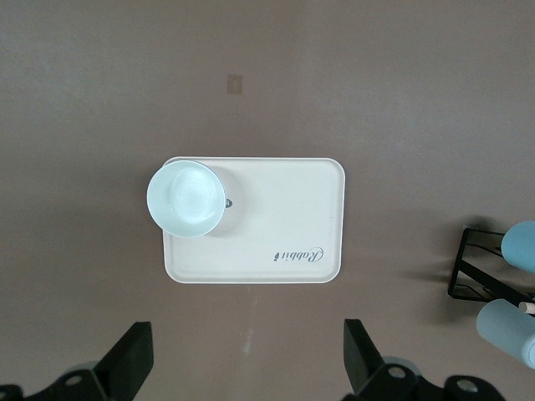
distance from the white bowl at (186,198) to the light blue cup at (519,240) in cm? Roughly is fine. Answer in JSON.
Answer: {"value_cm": 50}
Do you know how wide the white bowl is in cm? Roughly is fine. Answer in JSON.
Answer: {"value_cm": 12}
